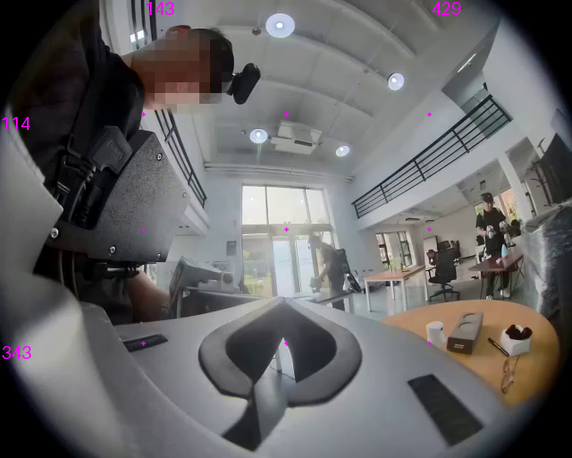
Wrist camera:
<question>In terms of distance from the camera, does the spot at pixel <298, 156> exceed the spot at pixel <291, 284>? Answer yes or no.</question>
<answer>yes</answer>
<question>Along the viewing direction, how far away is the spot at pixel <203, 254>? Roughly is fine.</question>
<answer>14 feet</answer>
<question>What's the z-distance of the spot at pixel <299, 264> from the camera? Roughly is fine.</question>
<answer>18 feet</answer>
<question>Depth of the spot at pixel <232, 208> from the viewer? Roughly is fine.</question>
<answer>17 feet</answer>
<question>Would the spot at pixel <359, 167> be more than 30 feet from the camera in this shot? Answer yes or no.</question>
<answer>no</answer>
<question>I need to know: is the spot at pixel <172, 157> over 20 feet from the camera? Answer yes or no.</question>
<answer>no</answer>
